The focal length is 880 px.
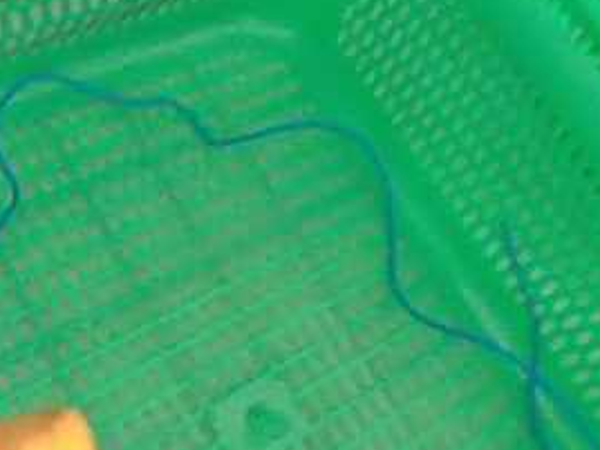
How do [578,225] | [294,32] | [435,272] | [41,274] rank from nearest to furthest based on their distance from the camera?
[578,225] → [41,274] → [435,272] → [294,32]

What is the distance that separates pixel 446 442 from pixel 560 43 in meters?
0.146

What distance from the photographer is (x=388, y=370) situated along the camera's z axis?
32.6 centimetres

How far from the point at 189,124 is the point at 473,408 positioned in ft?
0.501

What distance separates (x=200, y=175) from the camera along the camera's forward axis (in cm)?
34.4

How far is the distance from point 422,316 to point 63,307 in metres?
0.125

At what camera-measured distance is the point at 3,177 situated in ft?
1.085

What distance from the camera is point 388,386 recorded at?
32.4 cm

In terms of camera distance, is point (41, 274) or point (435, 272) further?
point (435, 272)

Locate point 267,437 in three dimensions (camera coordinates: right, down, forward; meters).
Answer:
(-0.010, 0.071, 0.311)

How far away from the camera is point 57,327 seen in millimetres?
314

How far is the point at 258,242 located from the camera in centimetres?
33.8

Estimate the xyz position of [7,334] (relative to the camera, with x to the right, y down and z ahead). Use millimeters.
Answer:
(-93, 34, 310)

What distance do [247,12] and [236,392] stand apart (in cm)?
15.5

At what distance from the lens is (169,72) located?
35.9cm

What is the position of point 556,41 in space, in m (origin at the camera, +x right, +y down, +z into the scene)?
(0.086, -0.061, 0.283)

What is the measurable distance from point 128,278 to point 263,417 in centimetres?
6.7

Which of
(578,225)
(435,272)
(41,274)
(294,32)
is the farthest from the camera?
(294,32)

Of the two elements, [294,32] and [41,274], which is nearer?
[41,274]

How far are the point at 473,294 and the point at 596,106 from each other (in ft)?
0.317

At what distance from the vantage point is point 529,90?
294 millimetres

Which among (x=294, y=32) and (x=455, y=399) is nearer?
(x=455, y=399)

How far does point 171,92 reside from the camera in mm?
356
